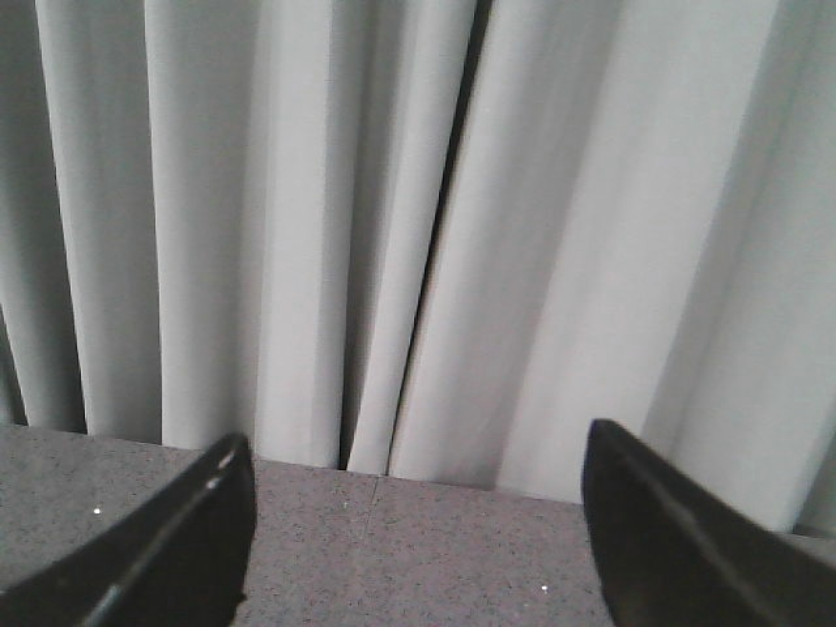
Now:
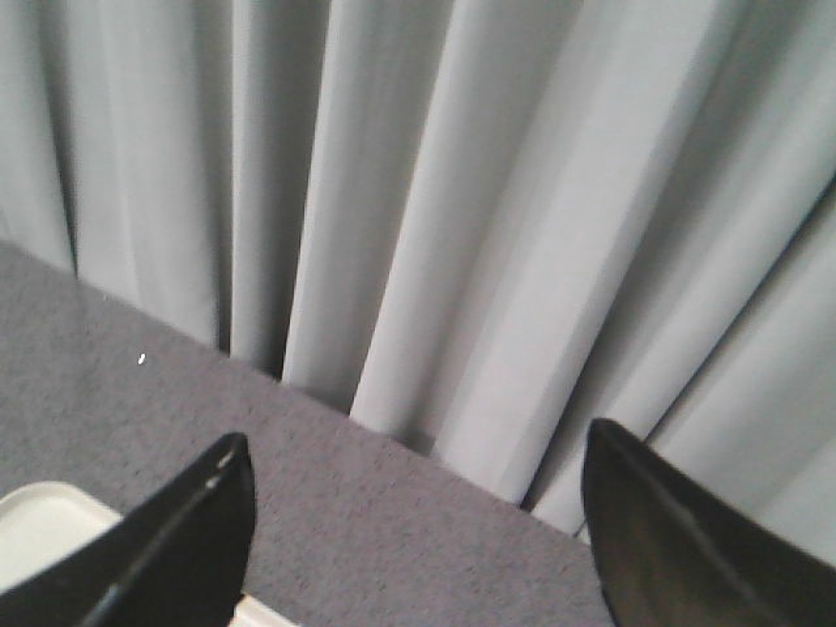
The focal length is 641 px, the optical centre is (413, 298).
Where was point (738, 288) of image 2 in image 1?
[421, 213]
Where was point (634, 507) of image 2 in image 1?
on the gripper
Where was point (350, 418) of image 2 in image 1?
[165, 442]
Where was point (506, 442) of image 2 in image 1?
[305, 407]
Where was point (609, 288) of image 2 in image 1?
[336, 242]
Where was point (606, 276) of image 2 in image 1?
[329, 232]
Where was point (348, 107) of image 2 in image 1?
[79, 152]
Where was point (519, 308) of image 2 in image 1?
[277, 285]
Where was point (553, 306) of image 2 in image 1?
[300, 271]
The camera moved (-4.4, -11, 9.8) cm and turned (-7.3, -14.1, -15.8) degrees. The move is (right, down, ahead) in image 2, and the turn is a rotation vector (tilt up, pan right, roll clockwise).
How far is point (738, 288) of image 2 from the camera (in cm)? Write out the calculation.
Same point in image 1: (421, 213)
Lens distortion: small
Without the rotation = (421, 213) rotated by (7.3, 14.1, 15.8) degrees = (620, 152)
Disparity in y = 152 - 288 = -136 px
Pixels from centre = 152 - 298 = -146 px
Depth = (focal length * move down - pixels from centre * move ahead) / disparity = (641 * (-11) - (-146) * 9.8) / (-136) = (-7051 - (-1430.8)) / (-136) = -5620.2 / (-136) = 41.3 cm
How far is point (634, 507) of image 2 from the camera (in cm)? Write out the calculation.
Same point in image 1: it moves with the camera, so can't triangulate
Depth by eye ≈ 9.2 cm
